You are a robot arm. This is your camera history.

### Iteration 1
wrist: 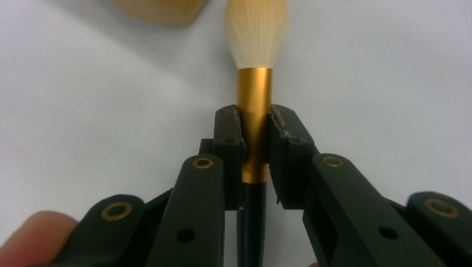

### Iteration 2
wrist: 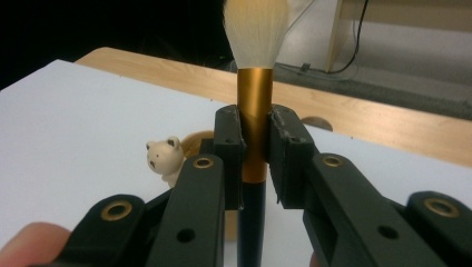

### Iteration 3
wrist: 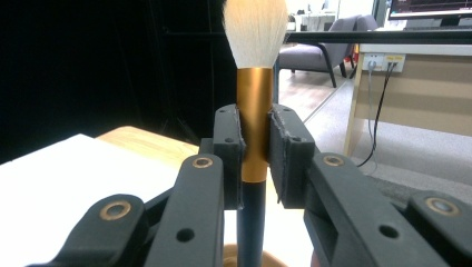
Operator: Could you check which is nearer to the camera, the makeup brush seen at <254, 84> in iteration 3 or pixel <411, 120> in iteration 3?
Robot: The makeup brush seen at <254, 84> in iteration 3.
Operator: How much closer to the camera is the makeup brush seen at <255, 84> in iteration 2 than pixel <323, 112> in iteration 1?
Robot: 3.4 centimetres.
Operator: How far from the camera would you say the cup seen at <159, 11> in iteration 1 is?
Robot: 10.4 centimetres.
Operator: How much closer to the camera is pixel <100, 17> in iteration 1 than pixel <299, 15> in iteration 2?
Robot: 215.7 centimetres.
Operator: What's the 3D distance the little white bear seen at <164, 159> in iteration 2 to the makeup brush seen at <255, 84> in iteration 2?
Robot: 11.2 centimetres.
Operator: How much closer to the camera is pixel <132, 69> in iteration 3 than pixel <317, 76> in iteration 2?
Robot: 39.7 centimetres.
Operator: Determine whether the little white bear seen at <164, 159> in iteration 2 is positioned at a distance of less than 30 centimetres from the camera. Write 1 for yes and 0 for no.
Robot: 1
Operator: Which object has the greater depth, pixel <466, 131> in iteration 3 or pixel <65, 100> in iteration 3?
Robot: Pixel <466, 131> in iteration 3.
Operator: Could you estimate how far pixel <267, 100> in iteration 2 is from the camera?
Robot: 8.8 centimetres.
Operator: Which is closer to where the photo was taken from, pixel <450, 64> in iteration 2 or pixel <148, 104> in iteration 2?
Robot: Pixel <148, 104> in iteration 2.
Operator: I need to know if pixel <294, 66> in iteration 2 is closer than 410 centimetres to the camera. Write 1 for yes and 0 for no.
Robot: 1
